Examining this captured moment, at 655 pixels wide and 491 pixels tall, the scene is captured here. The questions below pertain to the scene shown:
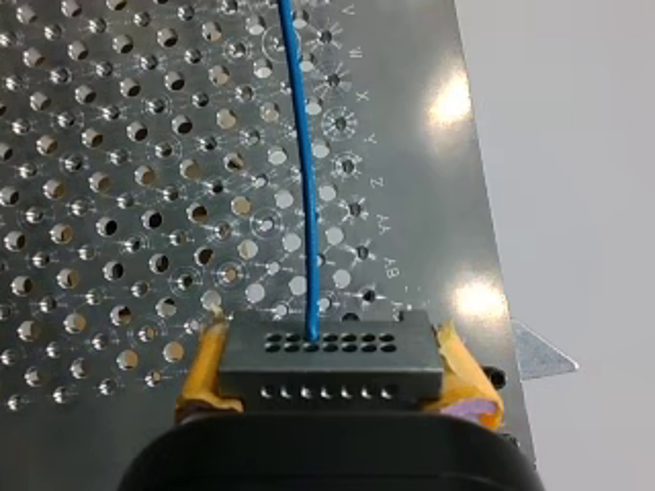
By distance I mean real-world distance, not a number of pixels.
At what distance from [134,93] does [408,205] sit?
0.136m

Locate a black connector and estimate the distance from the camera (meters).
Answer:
(332,359), 0.110 meters

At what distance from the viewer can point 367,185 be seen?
28.2cm

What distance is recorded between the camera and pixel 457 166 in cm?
28.5

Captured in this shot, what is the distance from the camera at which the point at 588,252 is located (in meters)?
0.304

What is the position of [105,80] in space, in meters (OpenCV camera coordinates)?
(-0.100, -0.074, 0.278)

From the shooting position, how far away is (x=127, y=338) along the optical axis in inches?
10.65

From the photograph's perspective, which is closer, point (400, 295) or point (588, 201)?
point (400, 295)

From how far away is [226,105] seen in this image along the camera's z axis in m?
0.280

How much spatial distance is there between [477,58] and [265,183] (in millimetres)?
121

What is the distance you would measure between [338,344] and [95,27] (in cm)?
22.8

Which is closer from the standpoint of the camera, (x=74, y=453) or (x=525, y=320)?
(x=74, y=453)

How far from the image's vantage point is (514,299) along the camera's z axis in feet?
0.984

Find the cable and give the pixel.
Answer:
(306, 154)

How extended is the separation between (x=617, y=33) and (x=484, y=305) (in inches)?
6.03

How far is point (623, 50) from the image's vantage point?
31.1 centimetres

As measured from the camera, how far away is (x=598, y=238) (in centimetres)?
30.5

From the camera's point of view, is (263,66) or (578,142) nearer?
(263,66)

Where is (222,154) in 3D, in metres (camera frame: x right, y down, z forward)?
(-0.048, -0.041, 0.279)
